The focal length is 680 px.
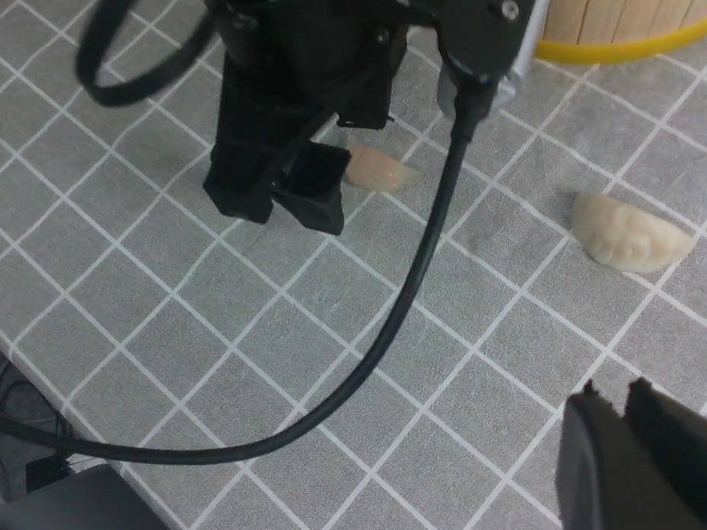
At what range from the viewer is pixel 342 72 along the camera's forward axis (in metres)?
0.257

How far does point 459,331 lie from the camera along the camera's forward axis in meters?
0.346

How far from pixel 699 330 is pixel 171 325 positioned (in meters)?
0.266

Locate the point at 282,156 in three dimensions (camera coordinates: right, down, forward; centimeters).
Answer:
(-2.6, -4.0, 25.4)

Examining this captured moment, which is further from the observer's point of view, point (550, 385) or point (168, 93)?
point (168, 93)

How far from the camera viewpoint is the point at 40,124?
0.433 meters

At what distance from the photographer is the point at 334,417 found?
13.38 inches

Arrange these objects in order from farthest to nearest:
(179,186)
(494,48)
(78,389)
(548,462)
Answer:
(179,186), (78,389), (548,462), (494,48)

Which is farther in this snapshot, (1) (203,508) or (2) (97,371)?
(2) (97,371)

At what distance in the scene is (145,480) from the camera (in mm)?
346

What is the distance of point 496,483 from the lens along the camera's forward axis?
318mm

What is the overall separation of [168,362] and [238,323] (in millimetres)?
42

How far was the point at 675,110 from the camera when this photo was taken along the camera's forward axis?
370mm

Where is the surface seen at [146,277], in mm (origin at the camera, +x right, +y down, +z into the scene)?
(-117, 7, 384)

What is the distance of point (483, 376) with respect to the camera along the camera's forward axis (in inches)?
13.24

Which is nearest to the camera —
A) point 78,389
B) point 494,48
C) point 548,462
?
point 494,48

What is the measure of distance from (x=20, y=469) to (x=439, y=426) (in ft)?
1.388

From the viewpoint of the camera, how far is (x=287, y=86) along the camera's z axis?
0.245m

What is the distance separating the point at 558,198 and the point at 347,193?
0.113 meters

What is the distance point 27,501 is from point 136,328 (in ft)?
0.953

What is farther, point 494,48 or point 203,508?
point 203,508

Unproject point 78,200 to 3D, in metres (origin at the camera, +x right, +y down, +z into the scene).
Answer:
(-0.165, -0.039, 0.409)

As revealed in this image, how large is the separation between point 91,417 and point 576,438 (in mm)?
318
